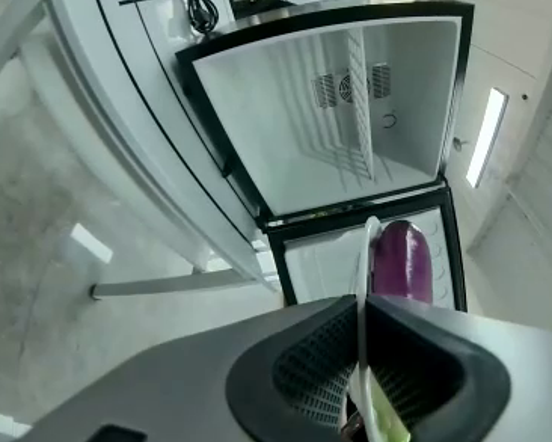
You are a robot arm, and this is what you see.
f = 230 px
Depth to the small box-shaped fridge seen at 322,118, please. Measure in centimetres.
52.4
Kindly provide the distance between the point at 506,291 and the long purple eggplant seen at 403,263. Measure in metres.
3.250
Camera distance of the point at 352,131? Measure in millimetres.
546
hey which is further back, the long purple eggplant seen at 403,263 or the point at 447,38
point at 447,38
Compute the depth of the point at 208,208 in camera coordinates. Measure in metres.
0.372
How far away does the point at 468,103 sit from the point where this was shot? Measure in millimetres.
1758
